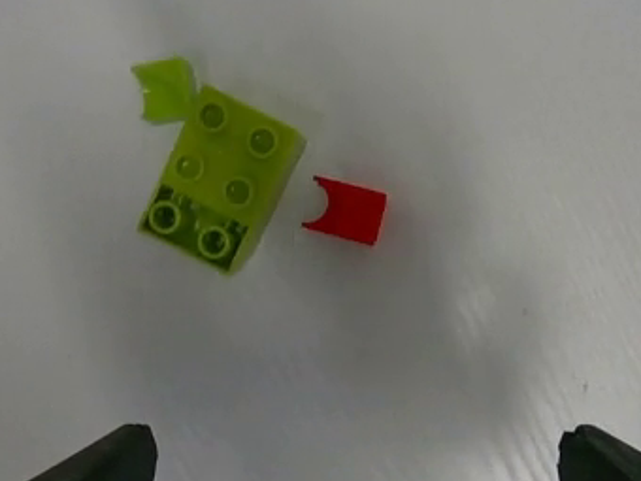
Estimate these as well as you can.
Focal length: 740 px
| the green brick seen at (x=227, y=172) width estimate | 33 mm |
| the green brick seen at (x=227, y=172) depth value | 217 mm |
